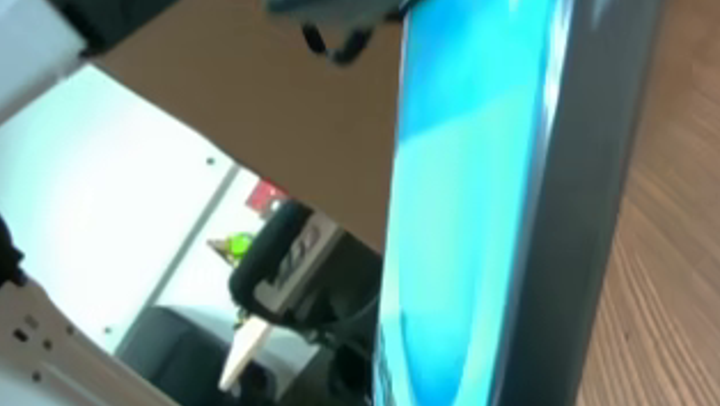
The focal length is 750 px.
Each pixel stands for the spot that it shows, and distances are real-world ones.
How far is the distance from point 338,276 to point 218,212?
68.6 cm

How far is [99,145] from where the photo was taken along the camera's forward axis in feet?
7.891

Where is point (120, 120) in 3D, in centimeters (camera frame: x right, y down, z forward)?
(-75.2, -26.0, 237.6)

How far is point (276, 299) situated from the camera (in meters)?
1.957

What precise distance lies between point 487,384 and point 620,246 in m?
0.530

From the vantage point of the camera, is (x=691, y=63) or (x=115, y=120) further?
(x=115, y=120)

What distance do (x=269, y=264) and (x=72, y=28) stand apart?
170.8cm

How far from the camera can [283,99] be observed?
3.001 feet

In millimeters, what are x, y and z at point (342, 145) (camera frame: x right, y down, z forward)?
(-20, -72, 936)

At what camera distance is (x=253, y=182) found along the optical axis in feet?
8.182

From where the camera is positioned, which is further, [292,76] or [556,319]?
[292,76]

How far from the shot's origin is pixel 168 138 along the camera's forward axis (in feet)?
7.889

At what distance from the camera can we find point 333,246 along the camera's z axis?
194.5 cm

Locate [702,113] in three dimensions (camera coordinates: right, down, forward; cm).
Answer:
(26.0, -6.8, 55.1)

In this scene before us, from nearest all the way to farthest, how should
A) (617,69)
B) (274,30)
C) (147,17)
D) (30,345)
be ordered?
1. (617,69)
2. (147,17)
3. (30,345)
4. (274,30)

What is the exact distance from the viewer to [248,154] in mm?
952

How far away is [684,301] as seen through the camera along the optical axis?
17.83 inches

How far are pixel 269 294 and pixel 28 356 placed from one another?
1602 mm

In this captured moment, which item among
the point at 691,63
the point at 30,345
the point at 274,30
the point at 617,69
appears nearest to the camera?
the point at 617,69

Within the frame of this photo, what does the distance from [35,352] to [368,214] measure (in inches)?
24.54

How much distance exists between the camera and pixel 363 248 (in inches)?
77.47

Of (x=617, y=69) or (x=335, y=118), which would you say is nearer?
(x=617, y=69)

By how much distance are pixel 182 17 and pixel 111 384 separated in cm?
56.8
